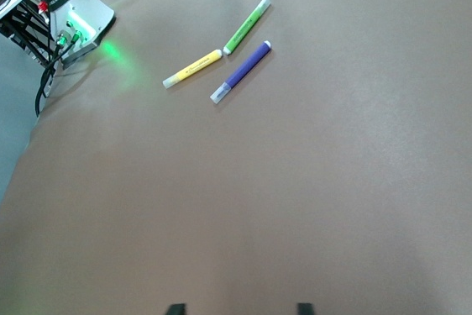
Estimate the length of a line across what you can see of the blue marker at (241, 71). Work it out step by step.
Physical size ~ 13.1 cm
Edge pixels: (213, 100), (270, 43)
Size in pixels = sqrt((270 - 213)**2 + (100 - 43)**2) = 81 px
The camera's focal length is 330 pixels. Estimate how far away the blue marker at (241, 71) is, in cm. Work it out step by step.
Distance from the camera = focal length * physical size / size in pixels = 330 * 13.1 / 81 = 53.4 cm
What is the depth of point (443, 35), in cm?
38.2
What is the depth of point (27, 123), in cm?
88.6
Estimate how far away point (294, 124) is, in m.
0.429
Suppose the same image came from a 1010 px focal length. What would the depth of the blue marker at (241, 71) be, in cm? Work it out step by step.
Distance from the camera = focal length * physical size / size in pixels = 1010 * 13.1 / 81 = 163.3 cm
